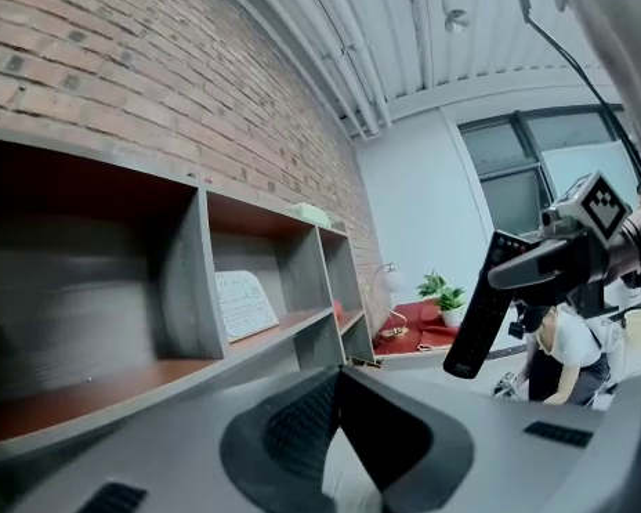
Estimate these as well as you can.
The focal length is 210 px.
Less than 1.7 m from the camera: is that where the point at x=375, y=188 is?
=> No.
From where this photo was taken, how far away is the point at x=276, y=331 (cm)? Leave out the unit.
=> 32.9
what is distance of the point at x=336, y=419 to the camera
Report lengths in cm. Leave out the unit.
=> 9.4
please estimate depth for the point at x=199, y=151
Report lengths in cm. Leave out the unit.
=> 40.8
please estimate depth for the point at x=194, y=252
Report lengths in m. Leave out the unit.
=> 0.231
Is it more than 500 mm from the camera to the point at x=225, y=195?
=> No.
